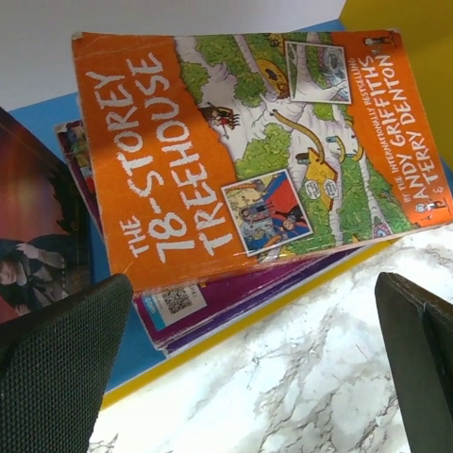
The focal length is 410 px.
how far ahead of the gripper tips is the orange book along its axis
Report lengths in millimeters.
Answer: That'd be 88 mm.
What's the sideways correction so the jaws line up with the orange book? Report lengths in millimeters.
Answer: Estimate: 5 mm right.
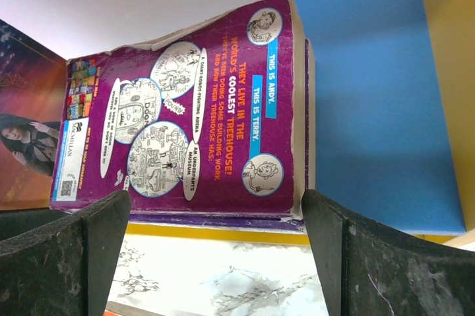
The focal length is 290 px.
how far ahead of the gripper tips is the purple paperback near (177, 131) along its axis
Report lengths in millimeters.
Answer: That'd be 51 mm.
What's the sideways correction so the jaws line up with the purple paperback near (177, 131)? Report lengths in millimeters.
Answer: Estimate: 25 mm left.
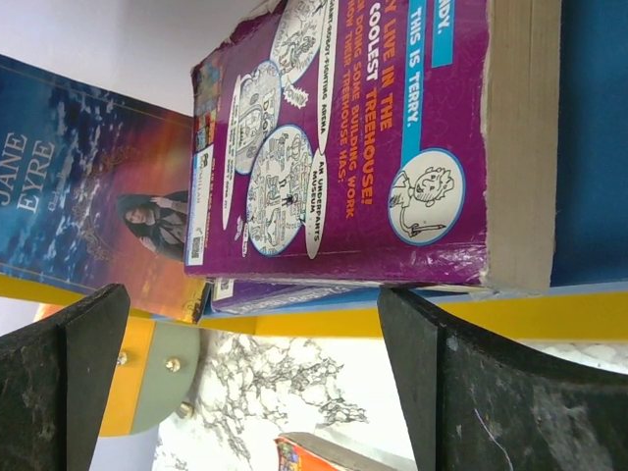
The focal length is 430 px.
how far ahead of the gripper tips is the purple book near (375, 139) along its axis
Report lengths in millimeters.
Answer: That'd be 16 mm.
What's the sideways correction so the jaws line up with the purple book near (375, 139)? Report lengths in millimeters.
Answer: Estimate: 36 mm right.
